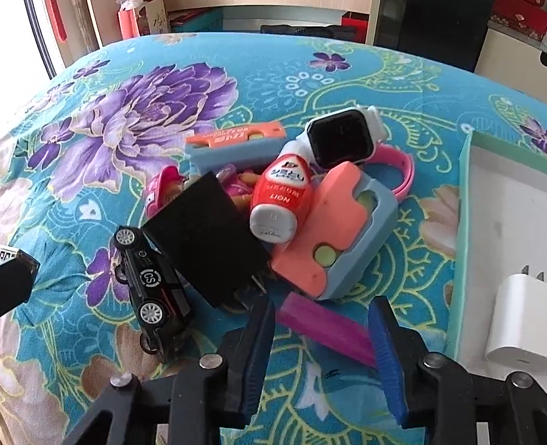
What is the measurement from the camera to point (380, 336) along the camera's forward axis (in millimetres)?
94

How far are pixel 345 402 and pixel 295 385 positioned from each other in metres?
0.024

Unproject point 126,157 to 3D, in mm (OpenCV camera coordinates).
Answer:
(-123, -53, 225)

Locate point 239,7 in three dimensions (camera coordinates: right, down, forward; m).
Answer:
(-0.241, -1.193, 1.374)

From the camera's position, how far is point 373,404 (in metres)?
0.113

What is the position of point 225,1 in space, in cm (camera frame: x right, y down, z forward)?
(-28.3, -108.8, 119.8)

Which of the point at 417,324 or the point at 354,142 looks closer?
the point at 417,324

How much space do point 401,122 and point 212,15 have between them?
5.255ft

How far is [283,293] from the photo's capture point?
0.152 meters

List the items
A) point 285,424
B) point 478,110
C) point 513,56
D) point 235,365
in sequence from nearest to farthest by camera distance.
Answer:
point 235,365, point 285,424, point 478,110, point 513,56

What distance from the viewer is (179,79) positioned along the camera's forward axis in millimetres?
293

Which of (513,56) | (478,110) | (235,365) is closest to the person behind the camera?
(235,365)

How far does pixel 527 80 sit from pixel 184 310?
4.633 feet

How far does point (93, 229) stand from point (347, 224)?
6.55 inches

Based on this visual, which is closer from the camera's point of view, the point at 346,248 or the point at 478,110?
the point at 346,248

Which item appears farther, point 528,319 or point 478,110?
point 478,110

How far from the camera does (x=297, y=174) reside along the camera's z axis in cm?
14.6

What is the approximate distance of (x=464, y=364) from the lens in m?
0.114

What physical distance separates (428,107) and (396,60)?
0.091 m

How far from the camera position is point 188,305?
0.433 feet

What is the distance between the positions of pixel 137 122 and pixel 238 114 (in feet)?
0.327

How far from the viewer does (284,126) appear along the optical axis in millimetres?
230

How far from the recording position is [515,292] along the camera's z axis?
109 millimetres
